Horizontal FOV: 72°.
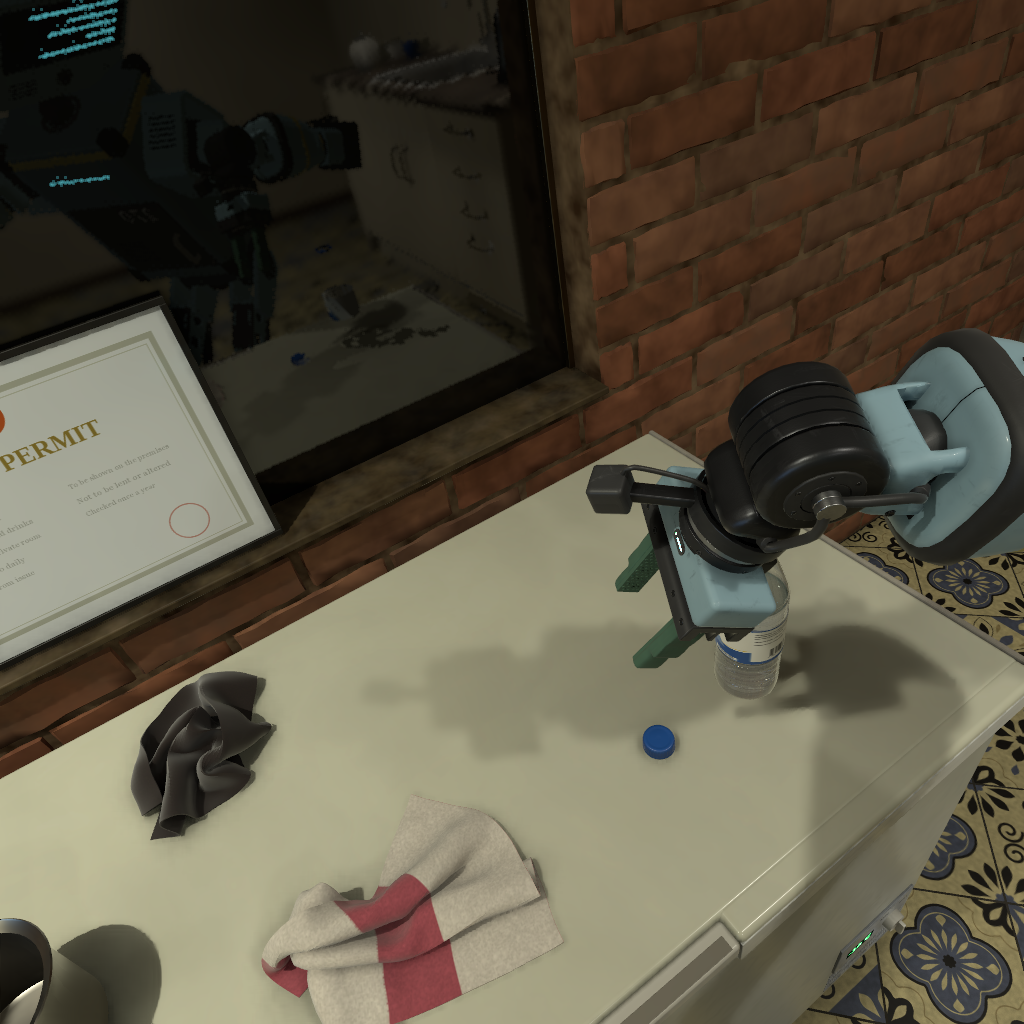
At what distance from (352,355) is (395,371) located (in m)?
0.068

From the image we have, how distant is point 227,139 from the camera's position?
72.7 cm

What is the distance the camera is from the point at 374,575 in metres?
1.020

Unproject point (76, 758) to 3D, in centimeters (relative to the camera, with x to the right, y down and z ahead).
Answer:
(-49.1, 27.8, 78.7)

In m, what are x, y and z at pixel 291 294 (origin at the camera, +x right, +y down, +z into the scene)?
(-0.265, -0.261, 0.839)

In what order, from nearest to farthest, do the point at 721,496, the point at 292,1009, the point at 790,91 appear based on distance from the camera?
the point at 721,496 < the point at 292,1009 < the point at 790,91

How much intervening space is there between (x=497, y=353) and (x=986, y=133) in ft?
3.402

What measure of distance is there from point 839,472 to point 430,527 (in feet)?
2.441

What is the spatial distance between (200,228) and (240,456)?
0.257 meters

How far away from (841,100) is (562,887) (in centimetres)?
114.1

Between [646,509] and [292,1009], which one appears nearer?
[646,509]

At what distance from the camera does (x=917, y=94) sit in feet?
3.732

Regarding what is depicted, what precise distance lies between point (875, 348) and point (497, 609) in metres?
1.069

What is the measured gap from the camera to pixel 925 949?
44.41 inches

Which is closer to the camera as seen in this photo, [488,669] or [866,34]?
[488,669]

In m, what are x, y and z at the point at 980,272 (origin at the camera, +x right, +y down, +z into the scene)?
(1.020, -0.521, 1.521)

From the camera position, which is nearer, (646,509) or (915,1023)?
(646,509)

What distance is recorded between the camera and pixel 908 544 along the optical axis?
16.36 inches

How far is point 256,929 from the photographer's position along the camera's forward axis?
617mm

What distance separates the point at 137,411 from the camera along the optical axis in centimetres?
78.3

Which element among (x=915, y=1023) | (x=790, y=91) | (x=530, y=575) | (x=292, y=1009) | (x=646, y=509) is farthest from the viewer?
(x=915, y=1023)

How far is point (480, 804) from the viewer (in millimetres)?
672

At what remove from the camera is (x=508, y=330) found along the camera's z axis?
1.032 metres
